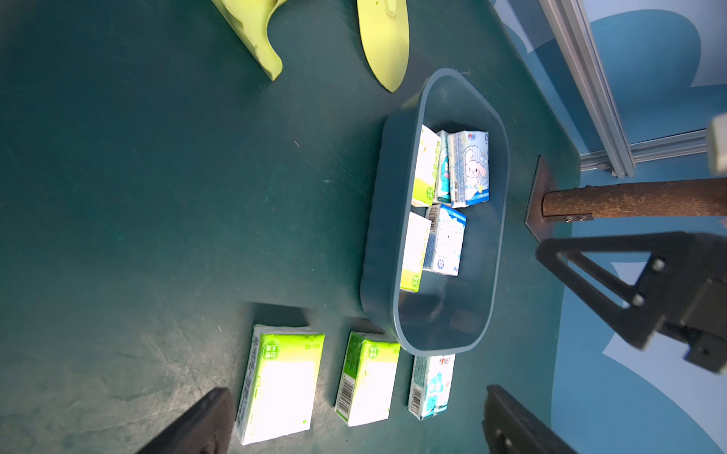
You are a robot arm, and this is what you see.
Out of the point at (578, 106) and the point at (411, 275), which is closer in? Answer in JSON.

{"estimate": "point at (411, 275)"}

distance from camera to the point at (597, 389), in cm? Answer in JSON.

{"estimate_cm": 57.7}

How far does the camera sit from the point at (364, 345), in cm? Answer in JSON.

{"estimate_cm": 23.2}

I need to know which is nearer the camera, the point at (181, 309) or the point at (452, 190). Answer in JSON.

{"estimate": "point at (181, 309)"}

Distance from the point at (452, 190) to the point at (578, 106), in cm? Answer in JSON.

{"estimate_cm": 47.2}

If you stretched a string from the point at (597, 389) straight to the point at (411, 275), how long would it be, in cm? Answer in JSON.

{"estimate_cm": 65.1}

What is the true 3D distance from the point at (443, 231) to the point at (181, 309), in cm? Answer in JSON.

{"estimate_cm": 24.6}

